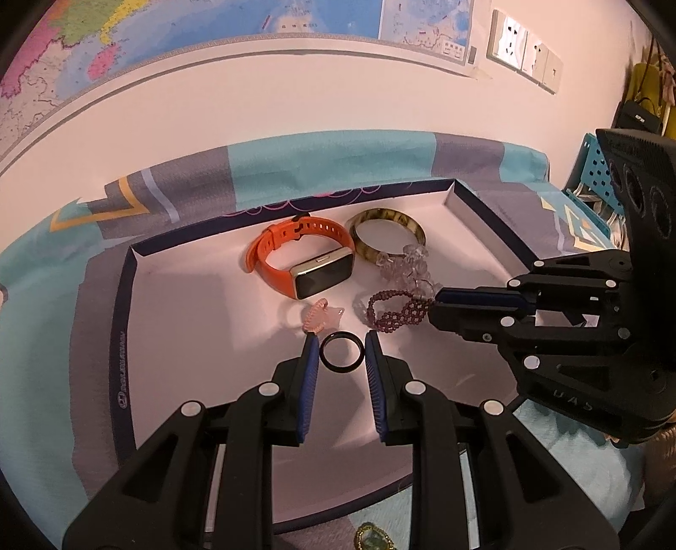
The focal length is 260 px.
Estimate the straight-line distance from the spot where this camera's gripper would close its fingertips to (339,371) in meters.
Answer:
0.016

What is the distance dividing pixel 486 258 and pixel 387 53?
0.780 ft

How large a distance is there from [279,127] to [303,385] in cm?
24.6

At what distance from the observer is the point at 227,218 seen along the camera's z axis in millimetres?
171

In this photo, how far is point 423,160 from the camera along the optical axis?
305mm

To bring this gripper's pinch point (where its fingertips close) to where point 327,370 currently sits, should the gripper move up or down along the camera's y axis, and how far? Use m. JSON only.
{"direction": "down", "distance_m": 0.018}

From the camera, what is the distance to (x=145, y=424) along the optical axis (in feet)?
0.300

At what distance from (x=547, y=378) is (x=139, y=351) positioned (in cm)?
20.6

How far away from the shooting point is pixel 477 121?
1.009 ft

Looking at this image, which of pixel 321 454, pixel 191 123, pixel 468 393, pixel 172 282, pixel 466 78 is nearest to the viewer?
pixel 321 454

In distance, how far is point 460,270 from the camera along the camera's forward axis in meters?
0.192

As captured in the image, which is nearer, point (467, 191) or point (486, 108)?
point (467, 191)

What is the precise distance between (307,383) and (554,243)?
31.8cm

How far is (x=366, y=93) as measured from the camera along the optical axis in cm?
23.6

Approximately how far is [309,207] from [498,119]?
0.372 metres

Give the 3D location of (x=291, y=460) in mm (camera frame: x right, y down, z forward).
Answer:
(-24, 92, 101)

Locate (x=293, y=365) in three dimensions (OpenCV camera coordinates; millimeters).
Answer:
(-18, 36, 95)

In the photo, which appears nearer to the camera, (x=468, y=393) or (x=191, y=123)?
(x=468, y=393)

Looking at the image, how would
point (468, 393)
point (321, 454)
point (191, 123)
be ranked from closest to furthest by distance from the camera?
point (321, 454) → point (468, 393) → point (191, 123)

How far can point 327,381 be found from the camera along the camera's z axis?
13.1 cm

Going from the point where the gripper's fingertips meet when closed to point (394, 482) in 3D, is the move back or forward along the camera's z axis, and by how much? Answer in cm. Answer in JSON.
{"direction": "back", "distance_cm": 5.2}

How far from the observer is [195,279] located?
6.49 inches

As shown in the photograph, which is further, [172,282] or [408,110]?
[408,110]

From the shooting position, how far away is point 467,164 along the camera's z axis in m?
0.336

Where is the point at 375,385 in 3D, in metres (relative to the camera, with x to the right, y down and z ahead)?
(0.013, 0.040, 0.085)

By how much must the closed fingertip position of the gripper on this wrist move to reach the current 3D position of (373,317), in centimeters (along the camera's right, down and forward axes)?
(2.0, -0.8, 2.2)

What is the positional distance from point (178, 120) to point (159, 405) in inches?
9.40
